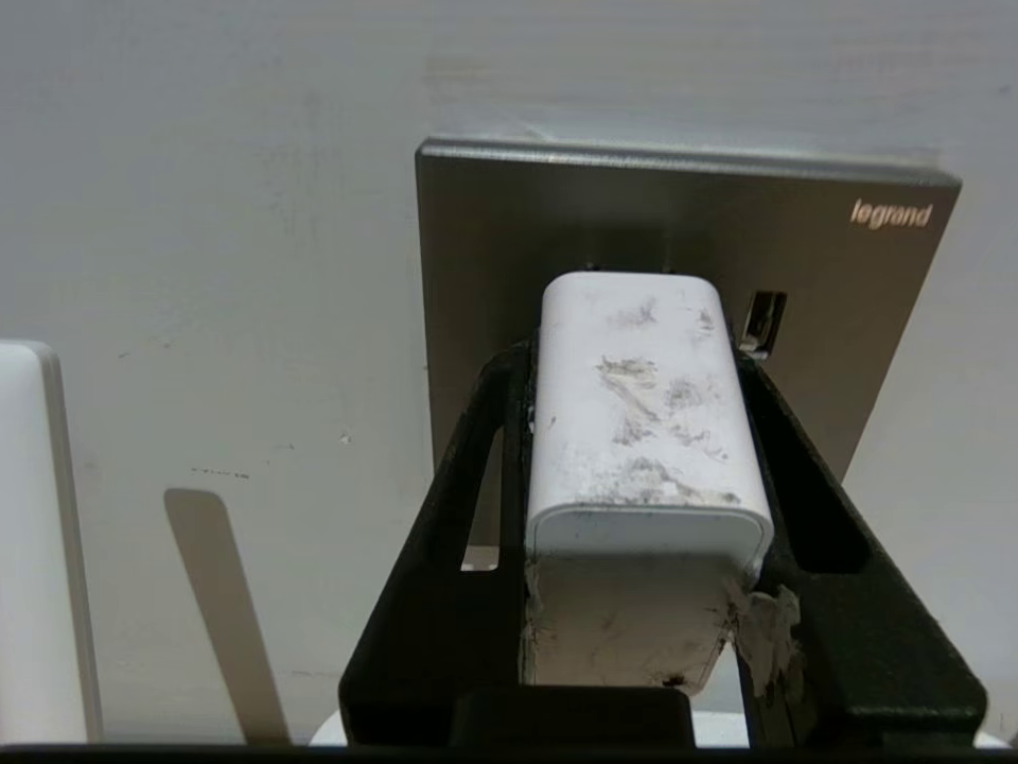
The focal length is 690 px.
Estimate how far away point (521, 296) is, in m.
0.13
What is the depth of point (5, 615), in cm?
10.8
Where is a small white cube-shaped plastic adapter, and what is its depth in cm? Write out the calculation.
Position in the image: (649, 528)
Endpoints: (531, 474), (763, 487)
Apparent span = √((763 - 531)² + (487 - 474)²) = 232 px
Actual span ≈ 2.9 cm
Depth = focal length · actual span / apparent span = 690 · 2.9 / 232 = 8.6 cm
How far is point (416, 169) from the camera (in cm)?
11.3
